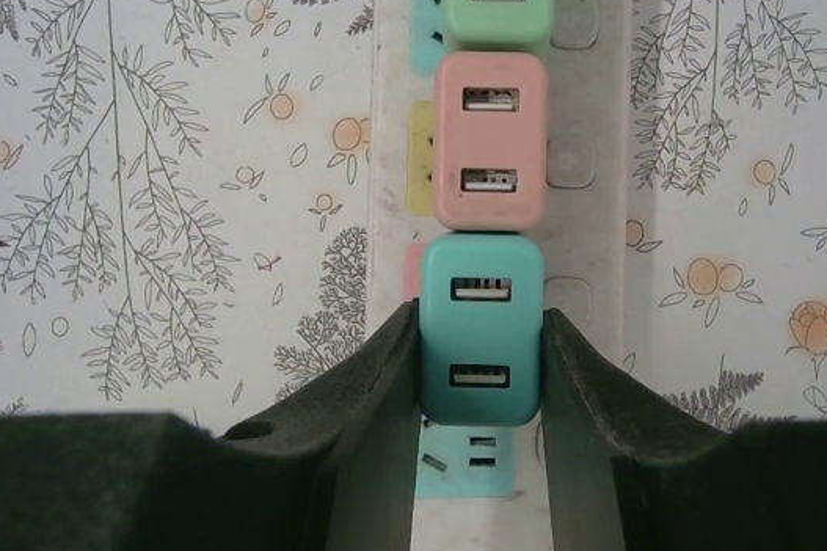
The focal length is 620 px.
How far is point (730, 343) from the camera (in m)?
0.218
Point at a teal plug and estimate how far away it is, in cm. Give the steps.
Location: (482, 328)
Opposite edges: (481, 233), (481, 426)
Size in pixels = 426 - 233 = 193 px
Physical size ~ 4.2 cm
Depth = focal length * physical size / size in pixels = 620 * 4.2 / 193 = 13.5 cm
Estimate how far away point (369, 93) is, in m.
0.212
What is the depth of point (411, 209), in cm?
18.3
